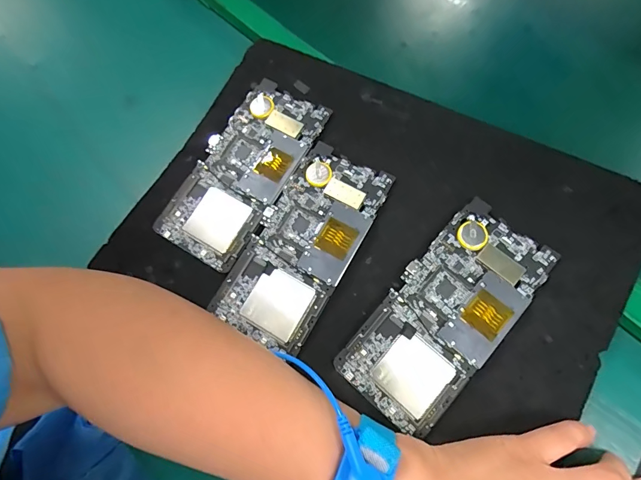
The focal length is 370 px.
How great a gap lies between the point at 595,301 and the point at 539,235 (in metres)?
0.055

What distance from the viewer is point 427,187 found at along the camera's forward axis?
0.897 feet

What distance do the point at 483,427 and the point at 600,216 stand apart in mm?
164

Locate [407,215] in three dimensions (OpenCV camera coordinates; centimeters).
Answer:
(6.5, -1.8, 27.4)

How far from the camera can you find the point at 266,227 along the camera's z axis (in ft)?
0.920

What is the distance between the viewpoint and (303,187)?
0.937 ft

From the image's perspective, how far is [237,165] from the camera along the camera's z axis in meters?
0.298

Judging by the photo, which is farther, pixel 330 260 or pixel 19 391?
pixel 330 260

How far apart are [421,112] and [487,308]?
0.159m

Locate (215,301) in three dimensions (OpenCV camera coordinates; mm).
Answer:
(-76, 44, 269)

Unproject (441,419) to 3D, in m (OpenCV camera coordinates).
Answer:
(0.076, 0.113, 0.233)

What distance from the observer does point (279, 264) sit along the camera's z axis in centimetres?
27.1

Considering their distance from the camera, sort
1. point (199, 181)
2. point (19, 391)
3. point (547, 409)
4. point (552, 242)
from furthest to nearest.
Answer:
point (199, 181) → point (552, 242) → point (547, 409) → point (19, 391)

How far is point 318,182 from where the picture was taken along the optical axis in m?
0.284

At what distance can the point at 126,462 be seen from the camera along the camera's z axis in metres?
0.306

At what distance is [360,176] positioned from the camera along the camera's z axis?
0.283 metres

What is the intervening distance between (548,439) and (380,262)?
0.144 m

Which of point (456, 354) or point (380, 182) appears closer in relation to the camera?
point (456, 354)

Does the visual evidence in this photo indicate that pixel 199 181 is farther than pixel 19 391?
Yes

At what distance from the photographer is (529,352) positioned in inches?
9.56

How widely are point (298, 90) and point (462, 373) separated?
254 mm

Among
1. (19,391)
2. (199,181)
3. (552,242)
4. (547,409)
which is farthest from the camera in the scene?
(199,181)

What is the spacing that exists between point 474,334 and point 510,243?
0.226 ft
